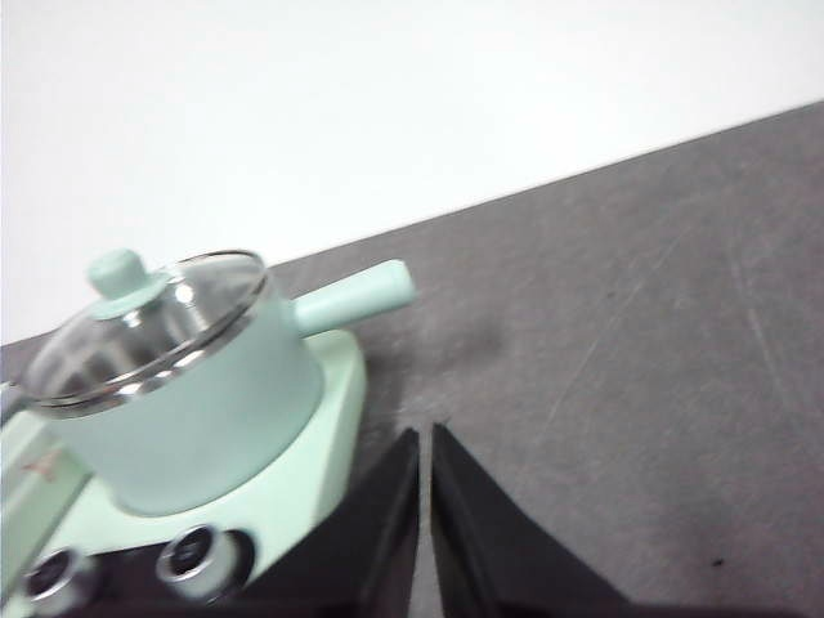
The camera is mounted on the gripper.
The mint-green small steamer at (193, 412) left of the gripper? yes
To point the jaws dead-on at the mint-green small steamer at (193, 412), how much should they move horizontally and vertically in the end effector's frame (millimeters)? 125mm to the left, 96mm down
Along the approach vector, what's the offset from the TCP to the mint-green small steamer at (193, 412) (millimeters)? around 170mm
